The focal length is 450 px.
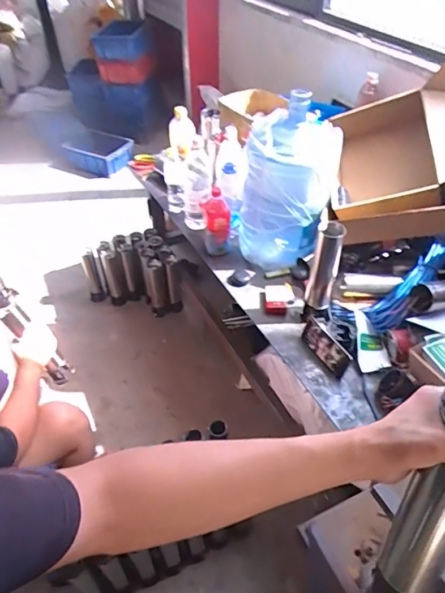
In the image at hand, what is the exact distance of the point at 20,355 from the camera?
3.978ft

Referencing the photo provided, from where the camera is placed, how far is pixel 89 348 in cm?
195.0

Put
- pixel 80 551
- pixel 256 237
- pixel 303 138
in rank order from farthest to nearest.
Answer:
pixel 256 237 > pixel 303 138 > pixel 80 551

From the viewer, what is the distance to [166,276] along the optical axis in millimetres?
1981

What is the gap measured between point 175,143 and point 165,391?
3.342ft

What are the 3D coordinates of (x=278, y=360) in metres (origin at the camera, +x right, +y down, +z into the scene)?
(0.201, 0.230, 1.614)

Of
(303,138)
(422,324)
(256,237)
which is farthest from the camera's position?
(256,237)

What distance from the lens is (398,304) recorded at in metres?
1.163

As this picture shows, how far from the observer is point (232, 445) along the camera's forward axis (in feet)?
1.405

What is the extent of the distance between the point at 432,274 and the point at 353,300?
21.7 centimetres

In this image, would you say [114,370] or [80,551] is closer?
[80,551]

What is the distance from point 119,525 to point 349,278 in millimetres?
980

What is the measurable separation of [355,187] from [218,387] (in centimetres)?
98.2

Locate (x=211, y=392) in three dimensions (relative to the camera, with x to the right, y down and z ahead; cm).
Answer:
(-4.7, 41.0, 191.6)

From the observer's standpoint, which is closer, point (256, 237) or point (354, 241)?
point (354, 241)

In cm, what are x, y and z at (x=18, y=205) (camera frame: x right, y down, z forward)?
(-104.8, -47.1, 232.4)

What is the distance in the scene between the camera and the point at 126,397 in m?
1.818

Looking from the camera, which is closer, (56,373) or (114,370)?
(56,373)

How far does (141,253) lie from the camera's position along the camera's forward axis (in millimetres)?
1952

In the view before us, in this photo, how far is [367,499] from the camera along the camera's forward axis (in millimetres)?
770

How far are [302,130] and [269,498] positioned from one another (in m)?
1.038

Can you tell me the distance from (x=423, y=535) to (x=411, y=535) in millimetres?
15

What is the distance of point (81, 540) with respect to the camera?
0.363 meters
